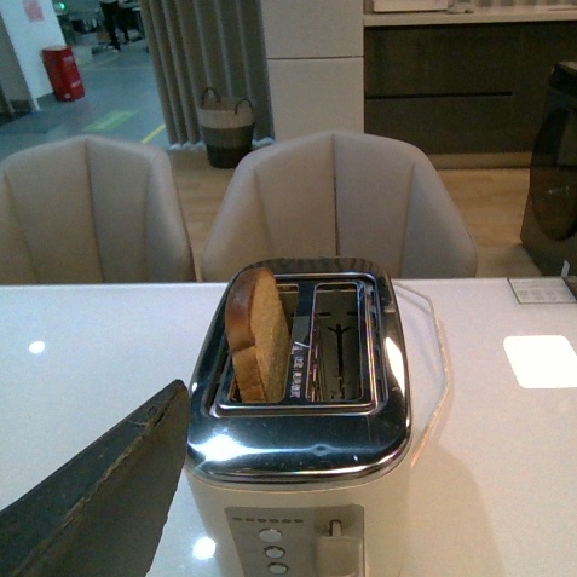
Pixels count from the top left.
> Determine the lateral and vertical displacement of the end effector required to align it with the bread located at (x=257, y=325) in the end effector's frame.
Left by 73 millimeters, down by 124 millimeters
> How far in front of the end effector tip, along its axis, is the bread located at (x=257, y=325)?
Approx. 210 millimeters
